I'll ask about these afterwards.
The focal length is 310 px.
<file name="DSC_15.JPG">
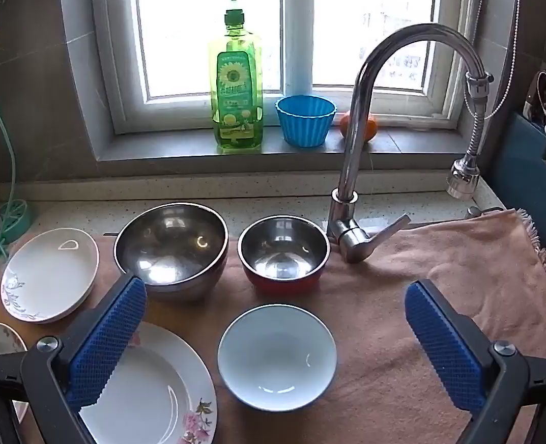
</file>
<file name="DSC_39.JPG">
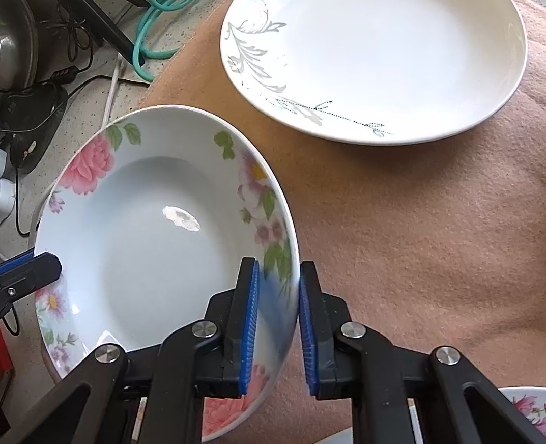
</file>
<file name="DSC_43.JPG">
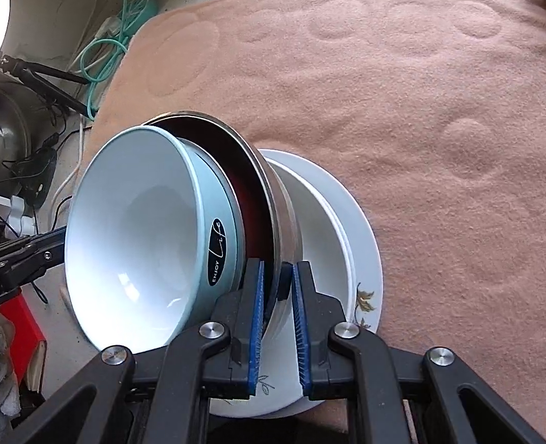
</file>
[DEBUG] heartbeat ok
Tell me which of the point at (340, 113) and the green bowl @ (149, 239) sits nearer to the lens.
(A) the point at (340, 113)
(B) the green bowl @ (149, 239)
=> (B) the green bowl @ (149, 239)
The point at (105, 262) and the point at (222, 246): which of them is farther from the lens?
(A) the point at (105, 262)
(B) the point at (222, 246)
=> (A) the point at (105, 262)
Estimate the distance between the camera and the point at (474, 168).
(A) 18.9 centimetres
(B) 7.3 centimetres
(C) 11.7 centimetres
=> (A) 18.9 centimetres
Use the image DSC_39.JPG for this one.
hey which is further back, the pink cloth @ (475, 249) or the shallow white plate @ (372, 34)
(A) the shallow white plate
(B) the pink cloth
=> (A) the shallow white plate
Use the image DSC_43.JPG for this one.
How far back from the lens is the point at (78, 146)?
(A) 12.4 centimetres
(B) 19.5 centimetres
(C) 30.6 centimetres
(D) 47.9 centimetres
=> (D) 47.9 centimetres
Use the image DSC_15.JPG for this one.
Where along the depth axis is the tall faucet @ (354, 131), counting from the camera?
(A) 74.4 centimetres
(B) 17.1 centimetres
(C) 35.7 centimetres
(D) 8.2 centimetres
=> (C) 35.7 centimetres
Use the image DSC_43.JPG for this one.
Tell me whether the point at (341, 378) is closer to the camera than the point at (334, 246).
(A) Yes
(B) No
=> (A) Yes
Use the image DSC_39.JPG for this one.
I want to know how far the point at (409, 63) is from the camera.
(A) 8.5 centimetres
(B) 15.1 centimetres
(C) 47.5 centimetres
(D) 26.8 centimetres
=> (B) 15.1 centimetres
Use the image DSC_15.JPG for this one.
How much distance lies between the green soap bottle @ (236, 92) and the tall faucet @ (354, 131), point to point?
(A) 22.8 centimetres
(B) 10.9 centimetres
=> (A) 22.8 centimetres
